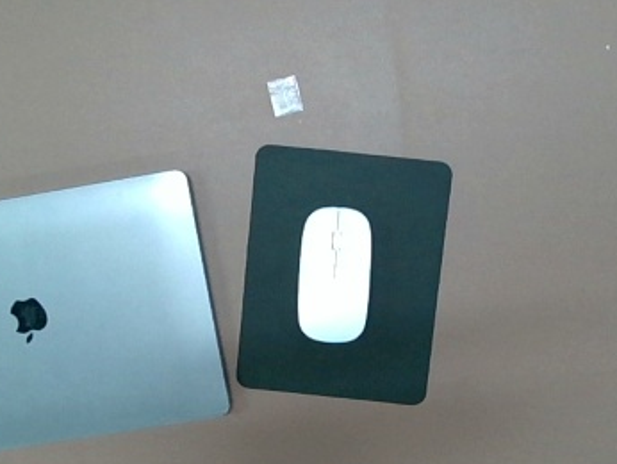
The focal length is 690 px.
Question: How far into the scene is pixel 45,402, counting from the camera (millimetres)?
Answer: Approximately 586 millimetres.

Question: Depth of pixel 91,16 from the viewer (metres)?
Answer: Roughly 0.577 metres.

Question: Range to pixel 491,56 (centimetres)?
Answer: I'd say 56.6 centimetres.

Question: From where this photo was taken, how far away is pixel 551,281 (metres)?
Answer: Estimated at 0.574 metres.

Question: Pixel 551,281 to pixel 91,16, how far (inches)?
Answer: Around 17.3 inches.

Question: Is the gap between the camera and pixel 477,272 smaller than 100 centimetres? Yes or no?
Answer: Yes

